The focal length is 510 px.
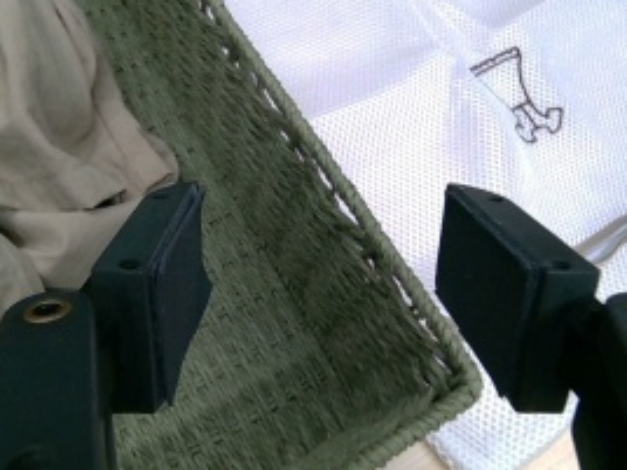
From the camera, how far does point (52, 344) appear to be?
0.064 meters

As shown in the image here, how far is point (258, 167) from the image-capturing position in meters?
0.244

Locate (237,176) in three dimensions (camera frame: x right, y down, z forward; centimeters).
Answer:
(-4.2, -3.3, 28.0)

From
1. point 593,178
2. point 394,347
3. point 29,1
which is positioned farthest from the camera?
point 593,178

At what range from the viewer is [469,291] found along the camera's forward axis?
9.8 cm

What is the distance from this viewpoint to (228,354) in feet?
0.869

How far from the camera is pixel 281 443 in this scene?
25.2cm

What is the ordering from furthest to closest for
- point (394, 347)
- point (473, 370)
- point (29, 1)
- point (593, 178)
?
point (593, 178)
point (29, 1)
point (394, 347)
point (473, 370)

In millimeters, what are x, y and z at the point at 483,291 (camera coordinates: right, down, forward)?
(30, 10, 92)

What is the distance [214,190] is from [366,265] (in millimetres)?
143

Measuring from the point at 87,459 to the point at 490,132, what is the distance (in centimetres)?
32.9

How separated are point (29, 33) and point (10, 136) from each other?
5.1 centimetres

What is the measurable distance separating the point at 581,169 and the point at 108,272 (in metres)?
0.352

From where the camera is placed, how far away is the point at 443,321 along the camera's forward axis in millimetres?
167

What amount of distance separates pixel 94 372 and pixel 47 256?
0.175 m

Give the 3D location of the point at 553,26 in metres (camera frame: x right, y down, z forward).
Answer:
(0.183, -0.159, 0.390)

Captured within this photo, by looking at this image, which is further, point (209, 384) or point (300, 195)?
point (209, 384)

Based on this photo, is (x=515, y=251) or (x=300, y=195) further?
(x=300, y=195)

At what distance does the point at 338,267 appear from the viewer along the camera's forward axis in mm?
211

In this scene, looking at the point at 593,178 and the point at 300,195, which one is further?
the point at 593,178

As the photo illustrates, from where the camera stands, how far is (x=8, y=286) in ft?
0.628

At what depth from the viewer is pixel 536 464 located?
10.72 inches

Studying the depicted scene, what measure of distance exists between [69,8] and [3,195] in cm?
12.9
